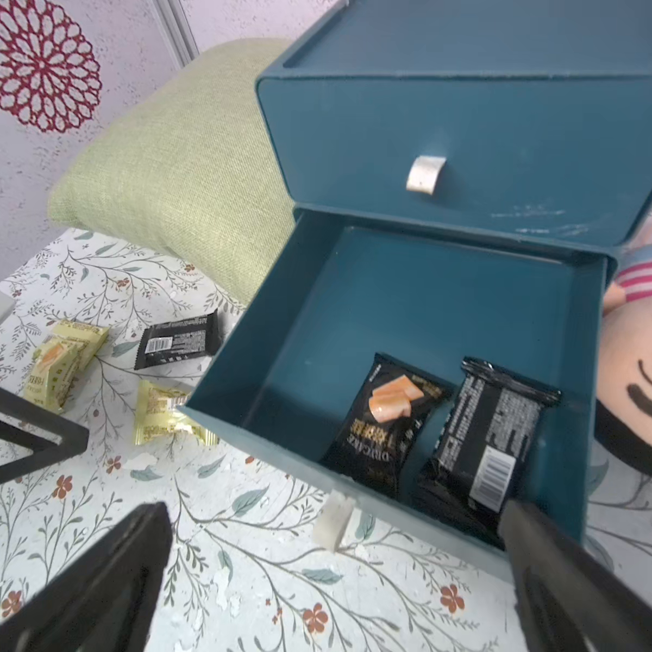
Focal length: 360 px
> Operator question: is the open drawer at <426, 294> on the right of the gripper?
Yes
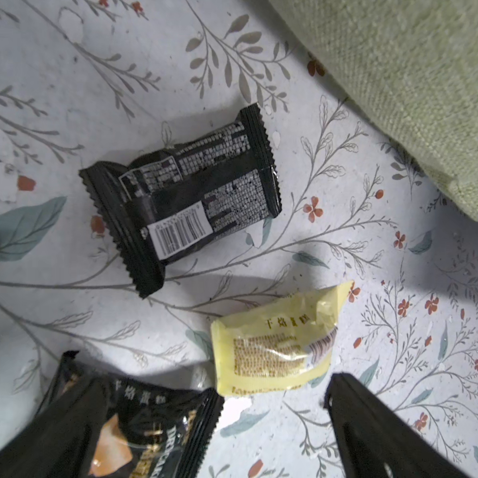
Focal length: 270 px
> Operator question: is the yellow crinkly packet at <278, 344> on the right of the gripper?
Yes
